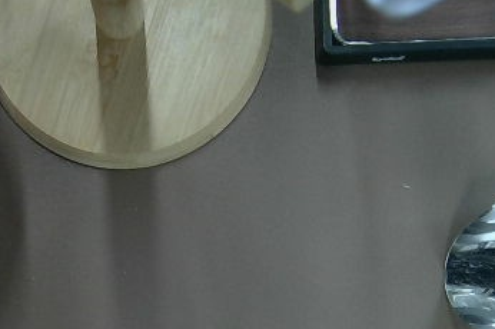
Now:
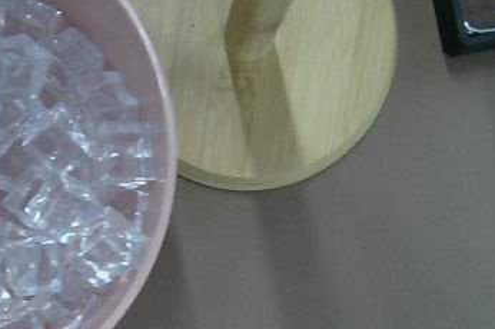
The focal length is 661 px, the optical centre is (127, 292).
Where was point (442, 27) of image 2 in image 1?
[316, 36]
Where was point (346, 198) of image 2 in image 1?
[196, 189]
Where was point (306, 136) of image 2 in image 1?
[161, 121]
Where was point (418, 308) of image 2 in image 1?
[248, 309]
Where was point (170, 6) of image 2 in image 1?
out of view
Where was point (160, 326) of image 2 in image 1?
out of view
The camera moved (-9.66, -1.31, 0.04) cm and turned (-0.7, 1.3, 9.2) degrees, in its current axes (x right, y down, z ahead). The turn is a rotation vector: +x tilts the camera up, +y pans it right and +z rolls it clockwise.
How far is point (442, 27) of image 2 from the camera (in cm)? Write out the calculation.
In image 1: (316, 36)
Lens distortion: small
With the camera's turn undone = (316, 36) rotated by (0.7, -1.3, -9.2) degrees = (257, 2)
Disparity in x = 257 - 442 = -185 px
Pixels from centre = 257 - 127 = 130 px
Depth = (focal length × move right - pixels from centre × move ahead) / disparity = (661 × (-9.66) - 130 × 0.04) / (-185) = (-6385.26 - 5.2) / (-185) = -6390.46 / (-185) = 34.5 cm
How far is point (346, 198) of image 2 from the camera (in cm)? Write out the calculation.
In image 1: (196, 189)
Lens distortion: small
With the camera's turn undone = (196, 189) rotated by (0.7, -1.3, -9.2) degrees = (163, 172)
Disparity in x = 163 - 346 = -183 px
Pixels from centre = 163 - 127 = 36 px
Depth = (focal length × move right - pixels from centre × move ahead) / disparity = (661 × (-9.66) - 36 × 0.04) / (-183) = (-6385.26 - 1.44) / (-183) = -6386.7 / (-183) = 34.9 cm
